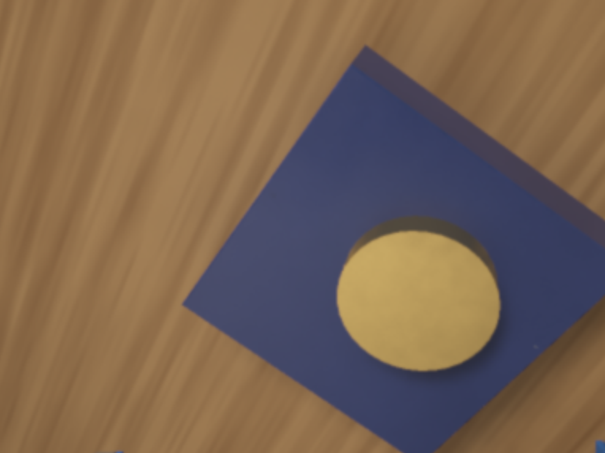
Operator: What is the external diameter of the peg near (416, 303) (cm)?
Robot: 3
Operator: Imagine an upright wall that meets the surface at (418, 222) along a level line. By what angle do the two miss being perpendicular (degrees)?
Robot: 88
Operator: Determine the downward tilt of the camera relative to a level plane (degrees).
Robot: 60
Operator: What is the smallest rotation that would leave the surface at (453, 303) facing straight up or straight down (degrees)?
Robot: 0
